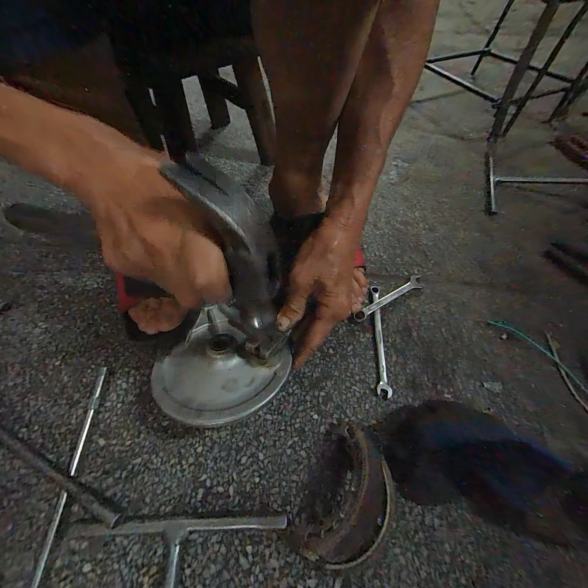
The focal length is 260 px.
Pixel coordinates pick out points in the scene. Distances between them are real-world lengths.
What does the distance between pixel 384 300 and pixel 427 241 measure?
0.483 feet

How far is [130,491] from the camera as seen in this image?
23.6 centimetres

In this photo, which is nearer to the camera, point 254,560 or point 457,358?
point 254,560

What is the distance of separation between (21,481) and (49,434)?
40 mm

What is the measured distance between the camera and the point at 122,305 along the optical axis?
27.9 cm

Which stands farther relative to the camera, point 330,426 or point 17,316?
point 17,316

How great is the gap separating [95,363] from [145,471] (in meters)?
0.14

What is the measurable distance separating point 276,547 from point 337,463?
83 millimetres

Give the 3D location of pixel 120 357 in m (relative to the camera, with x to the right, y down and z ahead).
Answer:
(-0.201, 0.073, 0.297)

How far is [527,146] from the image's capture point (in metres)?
0.49

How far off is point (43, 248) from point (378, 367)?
510 millimetres

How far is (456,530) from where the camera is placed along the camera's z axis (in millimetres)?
223

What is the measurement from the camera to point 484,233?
1.301 ft

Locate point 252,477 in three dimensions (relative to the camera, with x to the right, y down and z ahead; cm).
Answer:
(-3.9, 17.3, 24.1)

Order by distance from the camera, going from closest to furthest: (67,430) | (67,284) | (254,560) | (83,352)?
(254,560)
(67,430)
(83,352)
(67,284)

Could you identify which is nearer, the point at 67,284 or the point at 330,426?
the point at 330,426

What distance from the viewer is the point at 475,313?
32.7cm

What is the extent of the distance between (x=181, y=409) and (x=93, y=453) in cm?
12.5

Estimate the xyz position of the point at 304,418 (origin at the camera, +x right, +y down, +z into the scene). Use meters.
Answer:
(0.011, 0.129, 0.266)

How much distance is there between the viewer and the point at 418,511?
230 mm

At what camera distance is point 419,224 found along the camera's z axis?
16.41 inches

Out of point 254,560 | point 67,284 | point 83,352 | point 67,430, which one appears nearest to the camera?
point 254,560

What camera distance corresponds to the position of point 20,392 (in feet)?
0.91
